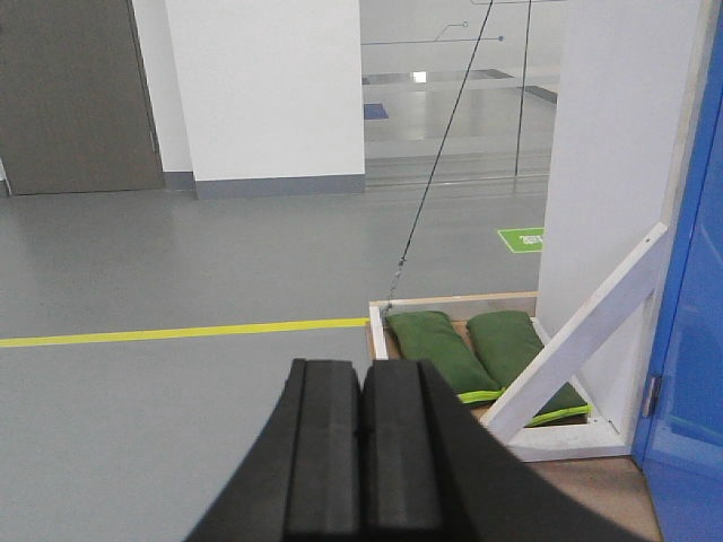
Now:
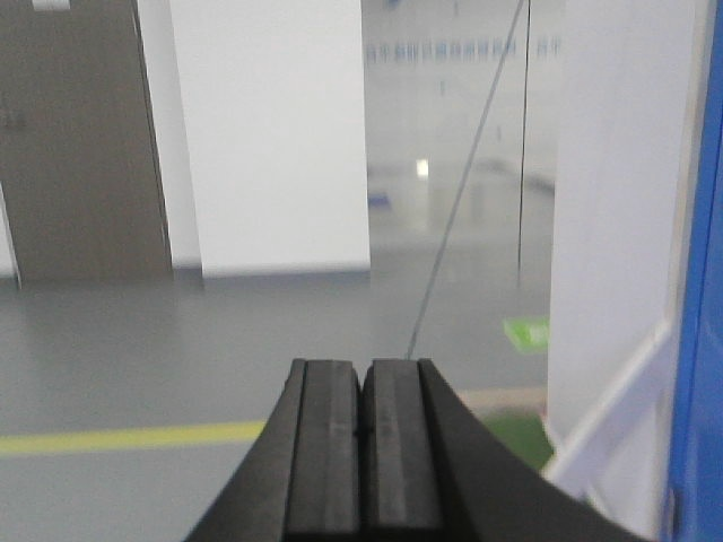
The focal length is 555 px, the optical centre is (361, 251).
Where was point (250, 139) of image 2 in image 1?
[239, 38]
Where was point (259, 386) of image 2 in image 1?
[256, 291]
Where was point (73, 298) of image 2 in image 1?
[66, 206]
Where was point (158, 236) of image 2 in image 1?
[148, 143]
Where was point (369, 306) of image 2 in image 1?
[364, 215]
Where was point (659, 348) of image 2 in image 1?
[651, 248]
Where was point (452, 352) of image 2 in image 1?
[445, 259]
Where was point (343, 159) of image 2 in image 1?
[338, 61]
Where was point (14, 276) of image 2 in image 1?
[4, 184]
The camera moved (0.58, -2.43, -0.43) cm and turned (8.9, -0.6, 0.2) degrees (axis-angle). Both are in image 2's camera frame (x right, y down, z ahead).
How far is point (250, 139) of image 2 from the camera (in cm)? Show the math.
Match in image 1: (239, 38)
Lens distortion: small
Without the rotation = (239, 38) rotated by (-8.9, 0.6, -0.2) degrees = (250, 133)
Disparity in y = 133 − 139 = -6 px, too small to triangulate
Depth ≈ 296.7 cm
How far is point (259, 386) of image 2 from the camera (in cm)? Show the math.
Match in image 1: (256, 291)
Lens distortion: small
Without the rotation = (256, 291) rotated by (-8.9, 0.6, -0.2) degrees = (260, 380)
Disparity in y = 380 − 386 = -6 px, too small to triangulate
Depth ≈ 208.7 cm
